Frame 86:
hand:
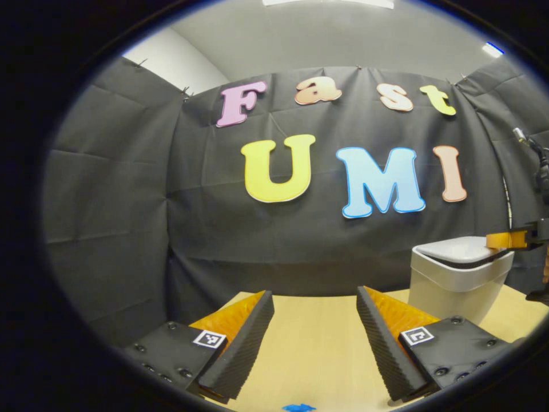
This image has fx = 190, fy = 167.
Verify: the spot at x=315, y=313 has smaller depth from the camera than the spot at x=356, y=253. yes
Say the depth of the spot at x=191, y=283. 35.5 in
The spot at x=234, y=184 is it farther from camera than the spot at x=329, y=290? yes
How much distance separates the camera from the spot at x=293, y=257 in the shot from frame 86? 29.4 in
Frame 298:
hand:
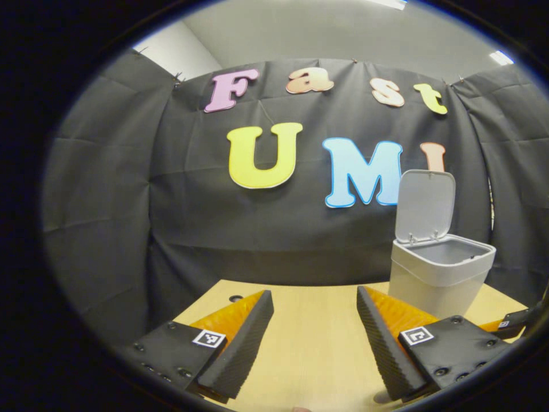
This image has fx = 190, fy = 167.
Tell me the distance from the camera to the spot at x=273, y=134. 30.0 in
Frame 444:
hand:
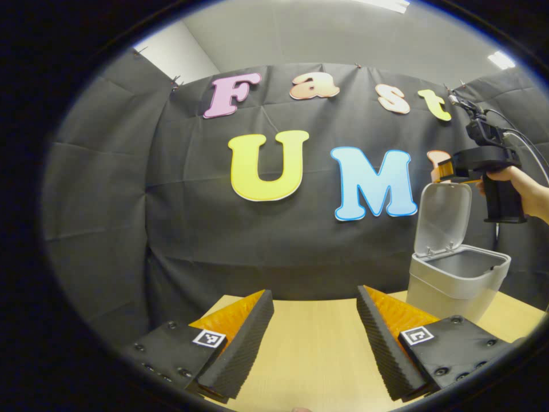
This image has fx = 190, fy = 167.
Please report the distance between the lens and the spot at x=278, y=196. 28.4 in
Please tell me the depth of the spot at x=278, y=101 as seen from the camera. 29.1 in
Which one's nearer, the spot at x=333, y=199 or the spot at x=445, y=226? the spot at x=445, y=226
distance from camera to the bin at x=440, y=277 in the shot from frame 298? 7.8 in
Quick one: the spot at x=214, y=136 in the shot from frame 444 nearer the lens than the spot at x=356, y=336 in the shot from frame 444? no
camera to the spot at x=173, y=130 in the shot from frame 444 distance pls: 32.6 in
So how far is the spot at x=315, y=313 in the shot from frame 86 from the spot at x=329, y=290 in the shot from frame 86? 6.5 in
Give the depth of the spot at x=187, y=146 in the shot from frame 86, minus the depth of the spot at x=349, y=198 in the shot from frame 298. 9.8 in
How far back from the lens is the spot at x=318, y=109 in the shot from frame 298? 28.7 in
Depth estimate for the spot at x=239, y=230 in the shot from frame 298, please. 31.4 in
